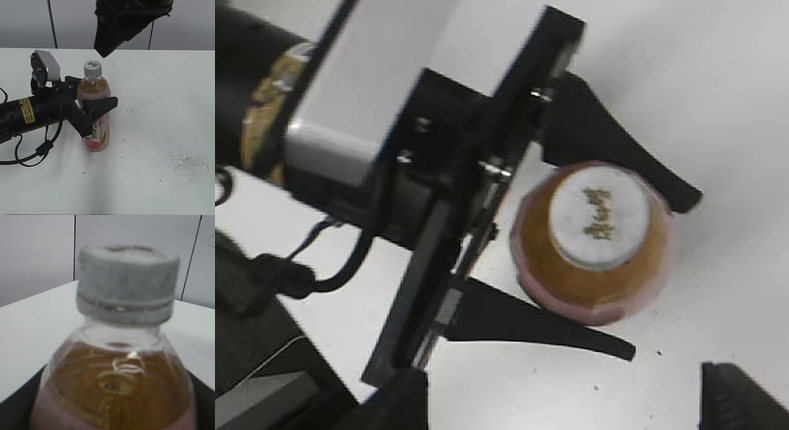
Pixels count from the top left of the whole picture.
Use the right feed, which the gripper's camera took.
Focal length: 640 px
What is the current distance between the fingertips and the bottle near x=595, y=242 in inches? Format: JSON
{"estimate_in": 2.7}

